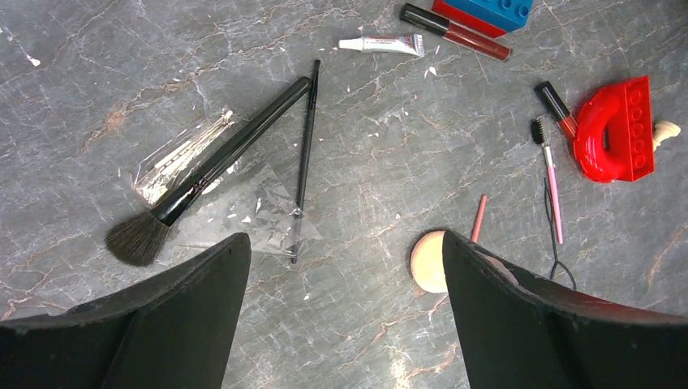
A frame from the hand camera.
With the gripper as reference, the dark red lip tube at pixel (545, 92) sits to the right.
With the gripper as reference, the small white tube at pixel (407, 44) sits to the right.
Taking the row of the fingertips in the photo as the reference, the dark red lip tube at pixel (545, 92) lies above it.
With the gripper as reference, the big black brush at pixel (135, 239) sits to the left.
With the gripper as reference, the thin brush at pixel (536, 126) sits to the right.
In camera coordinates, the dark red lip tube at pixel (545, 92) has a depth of 31 cm.
